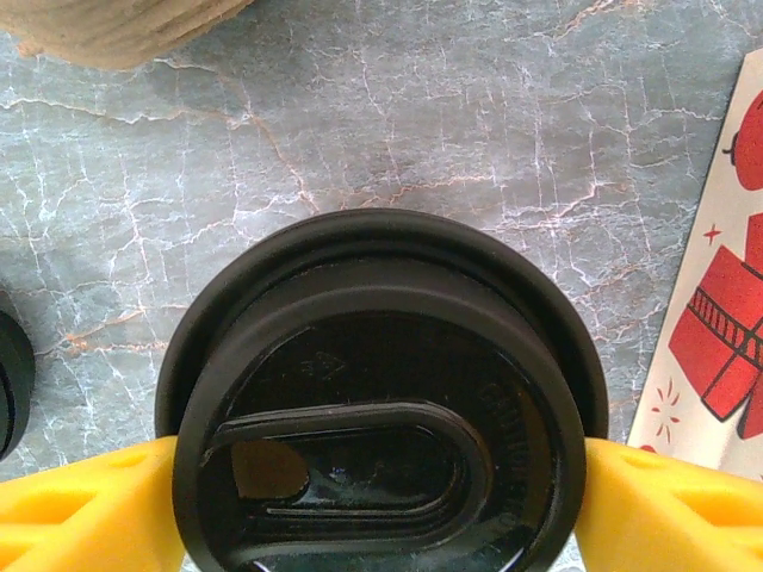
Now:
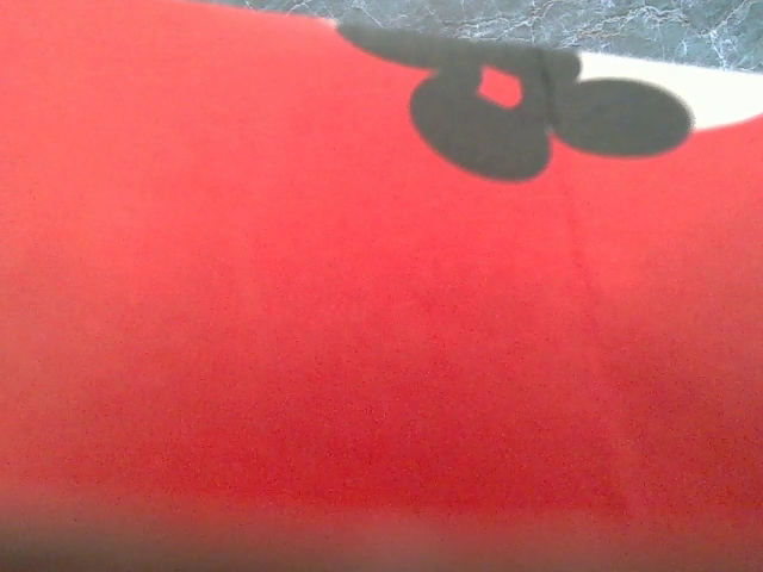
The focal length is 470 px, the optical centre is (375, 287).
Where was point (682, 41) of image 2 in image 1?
out of view
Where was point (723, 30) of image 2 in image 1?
out of view
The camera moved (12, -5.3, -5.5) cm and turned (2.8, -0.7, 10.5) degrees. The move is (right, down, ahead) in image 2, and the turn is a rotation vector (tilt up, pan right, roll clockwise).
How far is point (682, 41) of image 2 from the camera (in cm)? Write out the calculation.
Same point in image 1: out of view, so can't triangulate
Depth ≈ 22.1 cm
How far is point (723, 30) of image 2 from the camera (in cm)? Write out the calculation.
Same point in image 1: out of view, so can't triangulate
Depth ≈ 22.1 cm
